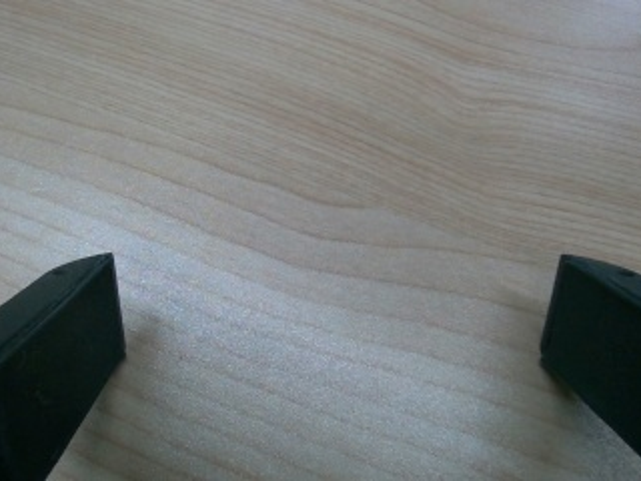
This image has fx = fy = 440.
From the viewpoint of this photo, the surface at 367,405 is 9.5 cm away.
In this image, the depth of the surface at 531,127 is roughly 13.0 cm.
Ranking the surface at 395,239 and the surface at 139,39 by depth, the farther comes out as the surface at 139,39.
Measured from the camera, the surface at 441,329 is 10.3 cm away.
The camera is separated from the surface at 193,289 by 10.4 cm.
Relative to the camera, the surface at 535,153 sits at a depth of 12.6 cm.
